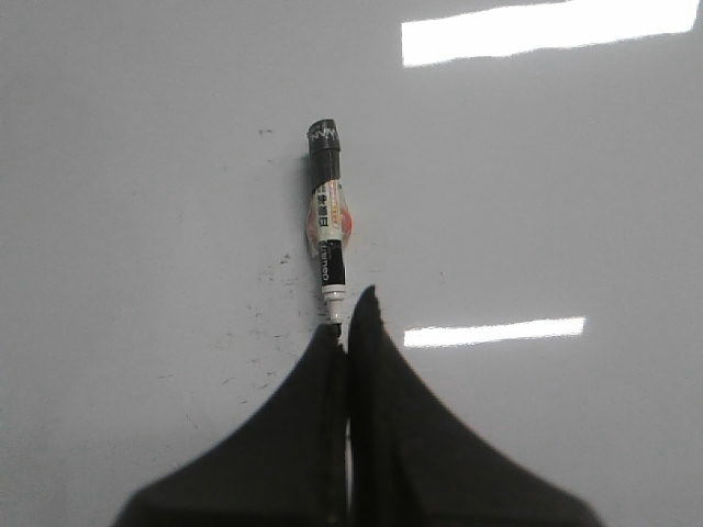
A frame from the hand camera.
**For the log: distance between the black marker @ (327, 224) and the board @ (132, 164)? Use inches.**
5.7 inches

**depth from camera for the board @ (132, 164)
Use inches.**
14.5 inches

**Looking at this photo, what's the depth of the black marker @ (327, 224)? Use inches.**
13.0 inches

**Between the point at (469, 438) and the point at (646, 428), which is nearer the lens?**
the point at (469, 438)

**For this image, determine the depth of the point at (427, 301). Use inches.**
13.5 inches

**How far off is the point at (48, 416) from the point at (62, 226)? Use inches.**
4.7 inches

